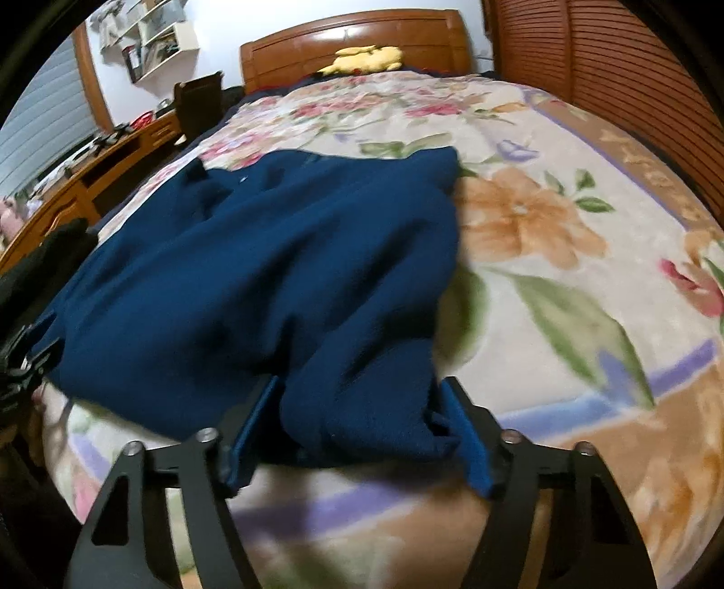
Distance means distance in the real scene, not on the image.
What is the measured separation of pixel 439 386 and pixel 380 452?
3.2 cm

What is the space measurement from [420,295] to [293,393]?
0.05 metres

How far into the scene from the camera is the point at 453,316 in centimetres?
10.9

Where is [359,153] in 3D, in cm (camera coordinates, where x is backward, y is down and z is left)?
(-25.8, -14.5, -0.1)

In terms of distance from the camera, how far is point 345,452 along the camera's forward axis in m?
0.08

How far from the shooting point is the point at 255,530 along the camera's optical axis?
0.07 metres

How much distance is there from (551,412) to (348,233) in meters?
0.10

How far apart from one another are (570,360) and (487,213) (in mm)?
100

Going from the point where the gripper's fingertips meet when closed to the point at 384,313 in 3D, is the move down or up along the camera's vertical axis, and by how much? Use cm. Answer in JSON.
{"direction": "up", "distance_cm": 3.2}

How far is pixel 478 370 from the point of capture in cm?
9.2

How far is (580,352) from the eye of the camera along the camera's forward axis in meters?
0.09

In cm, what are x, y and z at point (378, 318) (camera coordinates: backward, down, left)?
(-9.1, 0.6, -0.6)

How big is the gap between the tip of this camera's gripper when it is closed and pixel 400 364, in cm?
4.6

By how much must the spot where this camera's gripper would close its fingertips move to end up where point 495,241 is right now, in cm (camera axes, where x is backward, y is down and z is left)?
(-0.5, -6.7, -7.1)

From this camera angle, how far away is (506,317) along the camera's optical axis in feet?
0.34

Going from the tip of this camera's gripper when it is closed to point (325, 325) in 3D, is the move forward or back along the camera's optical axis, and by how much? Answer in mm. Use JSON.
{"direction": "back", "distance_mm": 35}

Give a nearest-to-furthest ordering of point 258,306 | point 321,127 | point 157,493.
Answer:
point 157,493 → point 258,306 → point 321,127

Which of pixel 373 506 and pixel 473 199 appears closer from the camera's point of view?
pixel 373 506

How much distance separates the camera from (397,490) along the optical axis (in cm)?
7.3

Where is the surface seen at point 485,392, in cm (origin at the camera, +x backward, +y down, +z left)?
(-8.7, 3.2, -4.3)

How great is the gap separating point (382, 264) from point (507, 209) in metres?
0.11

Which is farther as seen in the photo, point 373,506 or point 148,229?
point 148,229

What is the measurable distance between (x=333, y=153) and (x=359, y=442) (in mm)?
282

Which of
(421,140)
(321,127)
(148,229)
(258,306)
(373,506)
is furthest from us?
(321,127)

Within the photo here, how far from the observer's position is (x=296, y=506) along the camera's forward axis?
0.07 meters

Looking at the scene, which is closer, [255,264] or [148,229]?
[255,264]

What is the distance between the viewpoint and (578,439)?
65 millimetres
